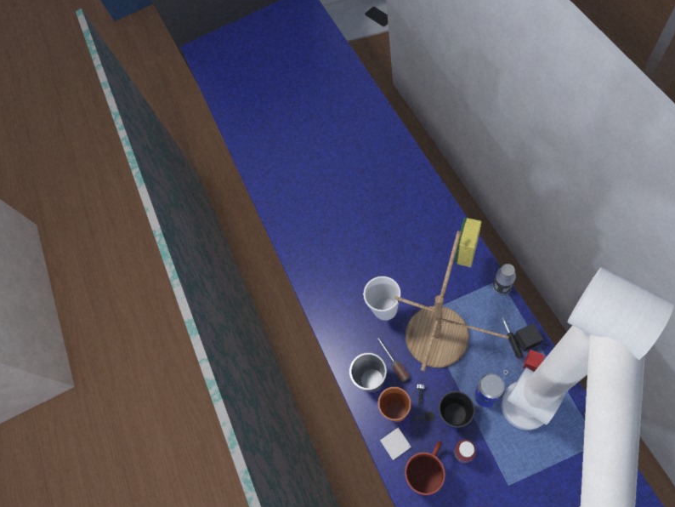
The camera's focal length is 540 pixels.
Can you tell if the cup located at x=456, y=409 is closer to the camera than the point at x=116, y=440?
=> Yes.
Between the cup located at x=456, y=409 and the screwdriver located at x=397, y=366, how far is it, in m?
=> 0.17 m.
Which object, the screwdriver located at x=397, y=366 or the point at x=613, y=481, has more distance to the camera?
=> The screwdriver located at x=397, y=366.
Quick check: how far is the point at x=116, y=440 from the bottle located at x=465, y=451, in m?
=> 1.50 m.
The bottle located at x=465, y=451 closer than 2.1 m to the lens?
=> Yes.
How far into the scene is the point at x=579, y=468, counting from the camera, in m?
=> 1.18 m.
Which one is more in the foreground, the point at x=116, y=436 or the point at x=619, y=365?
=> The point at x=619, y=365.
